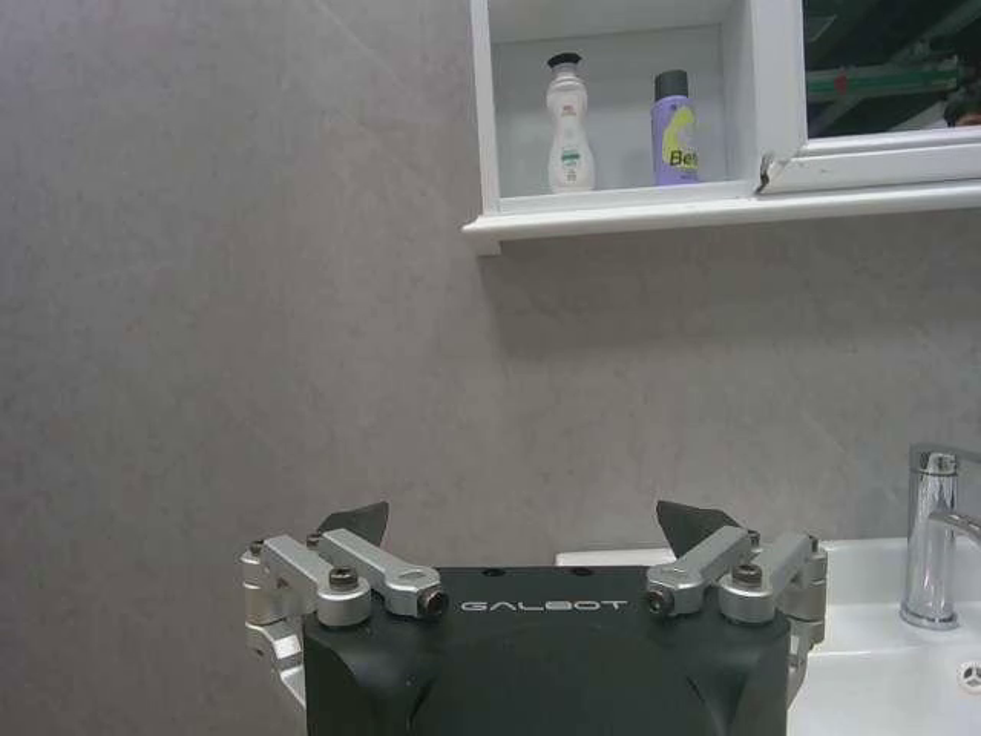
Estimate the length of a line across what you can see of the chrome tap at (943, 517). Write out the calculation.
Real size ≈ 19.6 cm
Edges: (938, 629), (947, 447)
Size in pixels = √((947 - 938)² + (629 - 447)²) = 182 px
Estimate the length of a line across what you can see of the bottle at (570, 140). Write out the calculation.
Real size ≈ 14.0 cm
Edges: (569, 52), (572, 190)
Size in pixels = √((572 - 569)² + (190 - 52)²) = 138 px
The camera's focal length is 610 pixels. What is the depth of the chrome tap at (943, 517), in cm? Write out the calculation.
Depth = focal length × real size / size in pixels = 610 × 19.6 / 182 = 65.7 cm
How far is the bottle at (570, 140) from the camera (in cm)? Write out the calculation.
Depth = focal length × real size / size in pixels = 610 × 14.0 / 138 = 61.9 cm
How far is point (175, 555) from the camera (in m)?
0.746
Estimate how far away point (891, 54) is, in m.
0.599
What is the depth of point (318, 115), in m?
0.716
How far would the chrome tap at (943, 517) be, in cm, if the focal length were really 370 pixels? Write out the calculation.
Depth = focal length × real size / size in pixels = 370 × 19.6 / 182 = 39.8 cm
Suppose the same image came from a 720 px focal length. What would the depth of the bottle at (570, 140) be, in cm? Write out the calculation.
Depth = focal length × real size / size in pixels = 720 × 14.0 / 138 = 73.0 cm
